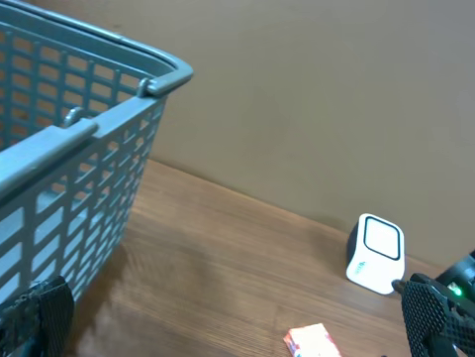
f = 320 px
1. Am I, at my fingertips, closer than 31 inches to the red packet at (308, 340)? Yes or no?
yes
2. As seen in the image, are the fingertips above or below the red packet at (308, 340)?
above
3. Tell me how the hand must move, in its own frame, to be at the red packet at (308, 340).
3.4 inches to the right; 11.4 inches down; 8.0 inches forward
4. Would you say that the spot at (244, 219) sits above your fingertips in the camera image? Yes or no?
yes
